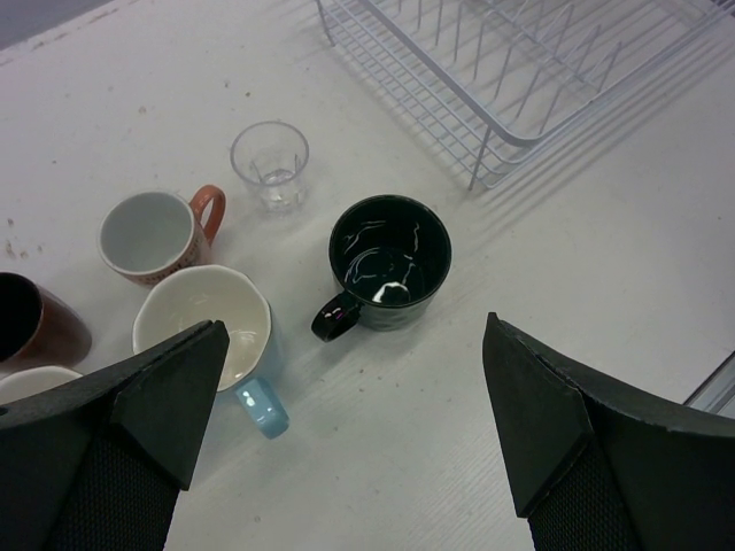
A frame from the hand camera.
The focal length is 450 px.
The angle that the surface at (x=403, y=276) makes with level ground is 11°.
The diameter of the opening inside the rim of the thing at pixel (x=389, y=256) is 8 cm.
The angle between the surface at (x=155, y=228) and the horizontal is 37°.
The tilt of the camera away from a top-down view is 20°.
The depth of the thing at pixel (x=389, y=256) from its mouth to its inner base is 8 cm.
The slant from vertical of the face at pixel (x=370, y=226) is 6°.
